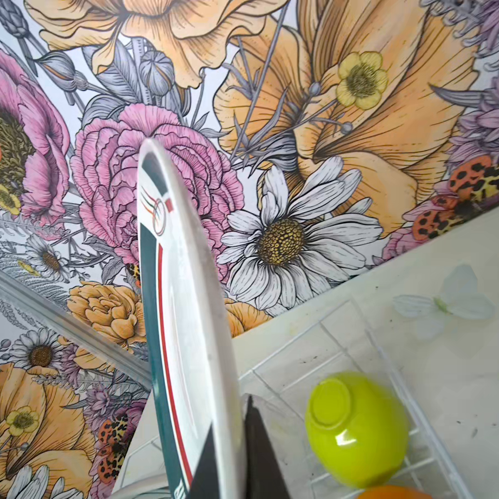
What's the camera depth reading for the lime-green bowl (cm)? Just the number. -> 27.5
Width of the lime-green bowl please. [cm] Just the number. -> 10.0
